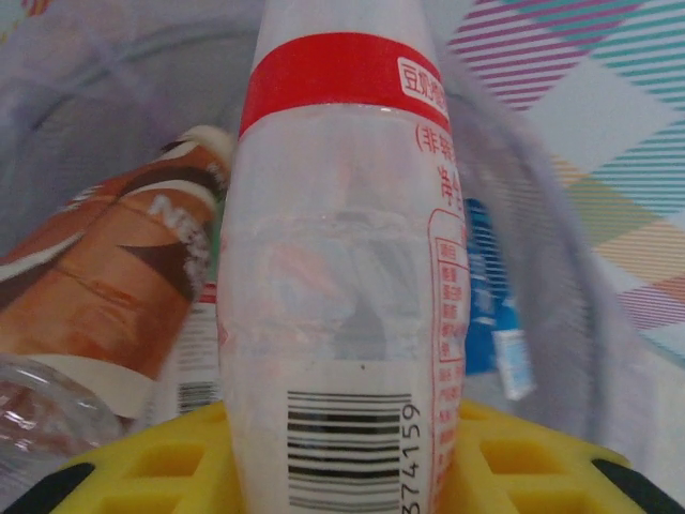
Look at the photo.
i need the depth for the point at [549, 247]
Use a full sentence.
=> The point at [549, 247] is at a depth of 204 millimeters.
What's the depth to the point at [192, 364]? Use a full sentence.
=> The camera sees the point at [192, 364] at a depth of 177 millimeters.
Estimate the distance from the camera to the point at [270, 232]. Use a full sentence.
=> Measured from the camera, the point at [270, 232] is 65 millimeters away.
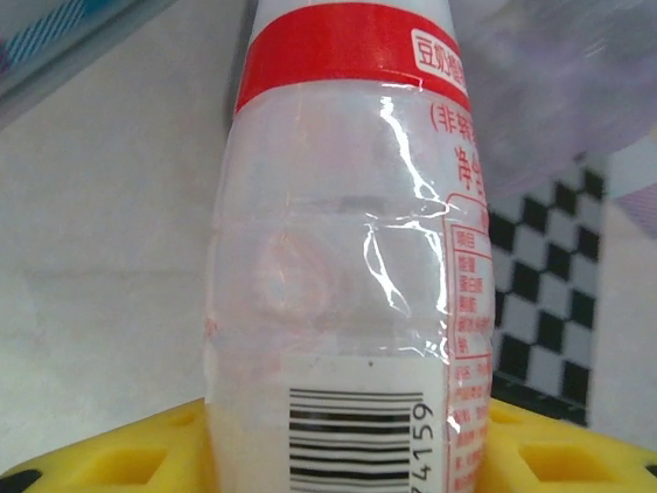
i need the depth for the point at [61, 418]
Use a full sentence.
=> The point at [61, 418] is at a depth of 329 millimeters.
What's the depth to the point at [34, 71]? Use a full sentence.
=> The camera sees the point at [34, 71] at a depth of 398 millimeters.
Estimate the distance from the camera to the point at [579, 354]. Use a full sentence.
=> Measured from the camera, the point at [579, 354] is 466 millimeters away.
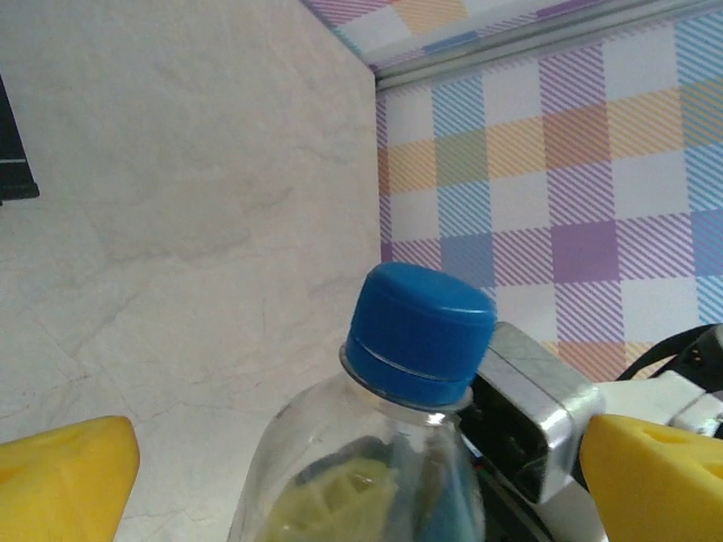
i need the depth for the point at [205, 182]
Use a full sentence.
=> The point at [205, 182] is at a depth of 396 millimeters.
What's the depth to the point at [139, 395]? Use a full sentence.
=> The camera sees the point at [139, 395] at a depth of 327 millimeters.
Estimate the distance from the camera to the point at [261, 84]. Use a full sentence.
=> Measured from the camera, the point at [261, 84] is 476 millimeters away.
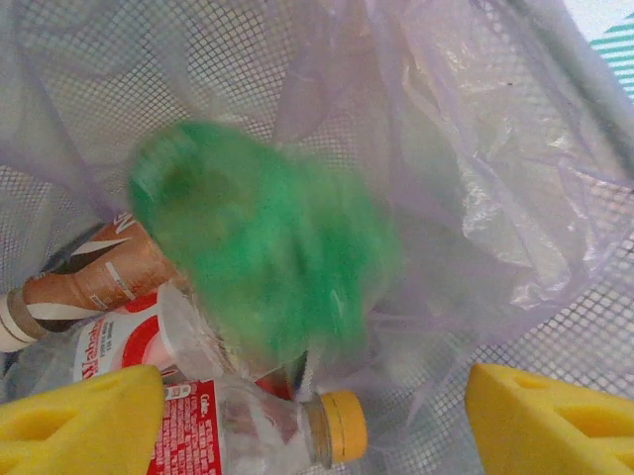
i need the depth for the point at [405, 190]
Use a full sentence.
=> The point at [405, 190] is at a depth of 140 millimeters.
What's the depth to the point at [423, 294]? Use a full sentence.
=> The camera sees the point at [423, 294] at a depth of 164 millimeters.
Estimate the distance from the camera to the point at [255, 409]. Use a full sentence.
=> Measured from the camera, the point at [255, 409] is 162 millimeters away.
